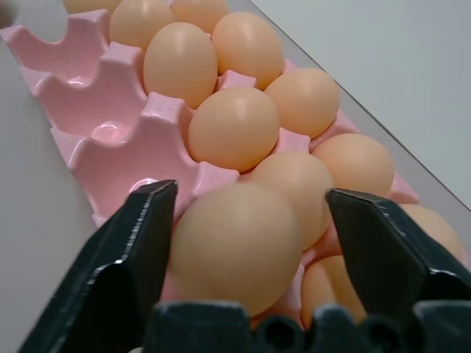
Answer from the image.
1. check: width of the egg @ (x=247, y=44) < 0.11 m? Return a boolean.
True
